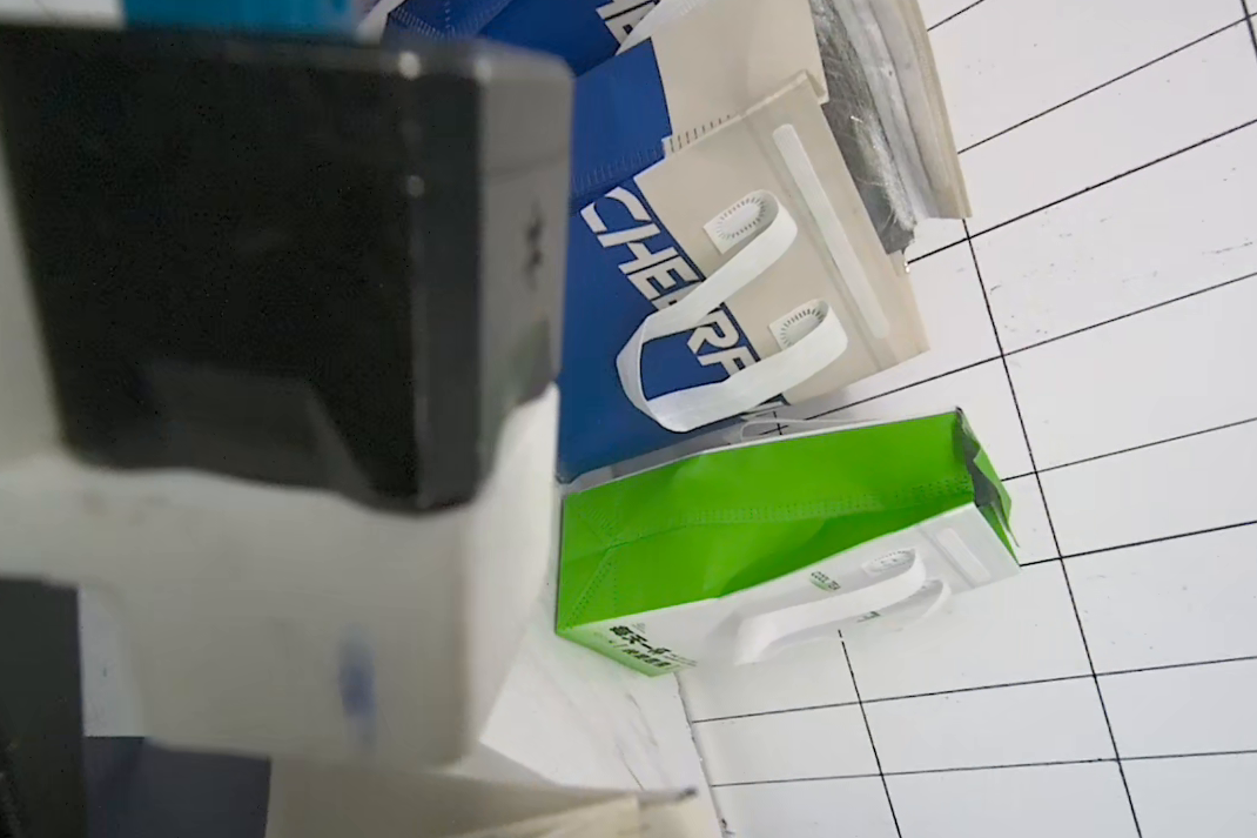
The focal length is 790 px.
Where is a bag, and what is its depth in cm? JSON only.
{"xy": [765, 545], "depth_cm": 46.1}
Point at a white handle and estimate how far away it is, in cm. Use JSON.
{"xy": [703, 403], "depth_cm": 46.4}
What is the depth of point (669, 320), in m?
0.41
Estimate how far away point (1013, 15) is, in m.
0.51
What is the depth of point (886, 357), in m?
0.46
